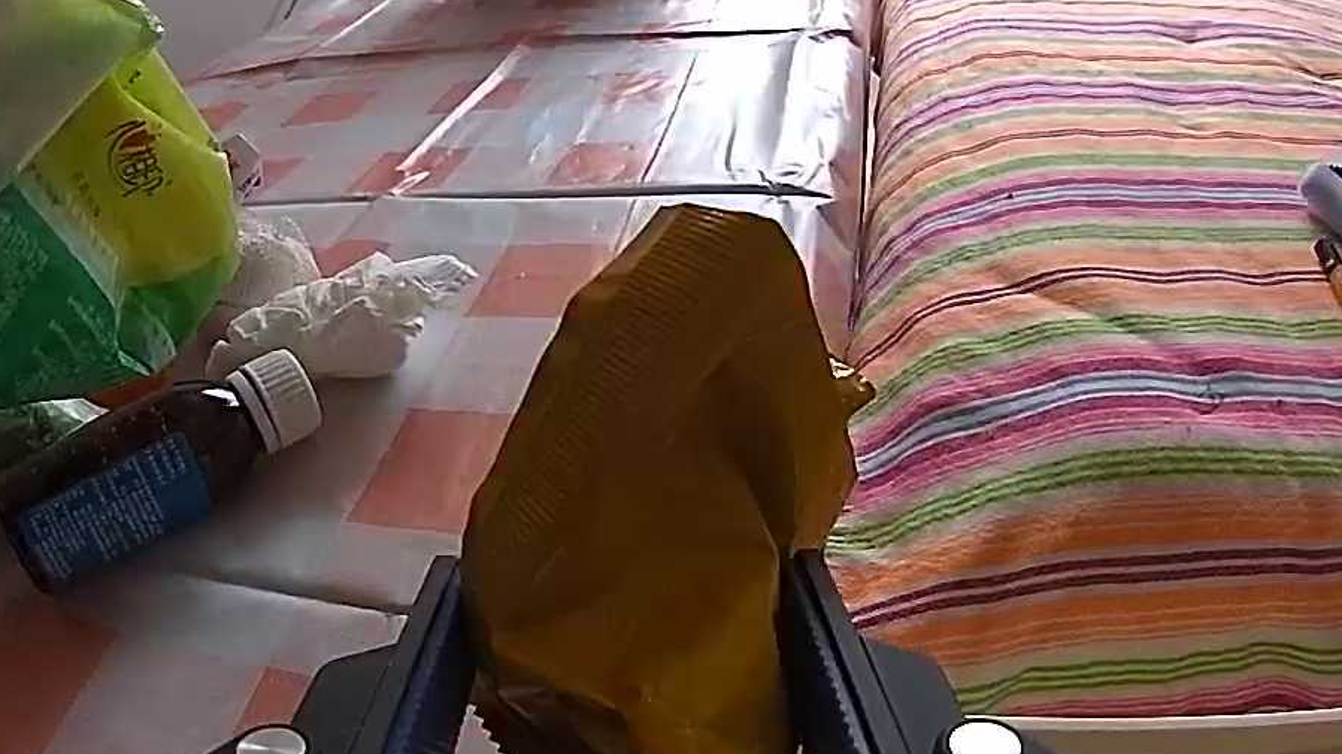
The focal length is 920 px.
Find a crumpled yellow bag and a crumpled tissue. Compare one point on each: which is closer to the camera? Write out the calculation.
Crumpled yellow bag: at (666, 509), depth: about 10.4 cm
Crumpled tissue: at (345, 308), depth: about 30.0 cm
Comparison: 10.4 < 30.0
Answer: crumpled yellow bag
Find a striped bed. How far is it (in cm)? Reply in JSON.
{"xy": [1299, 226], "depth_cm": 32.7}
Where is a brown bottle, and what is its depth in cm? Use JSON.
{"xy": [151, 472], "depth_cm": 24.9}
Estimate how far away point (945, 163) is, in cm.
44.3
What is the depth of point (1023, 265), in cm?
34.0
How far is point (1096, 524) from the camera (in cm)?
23.7
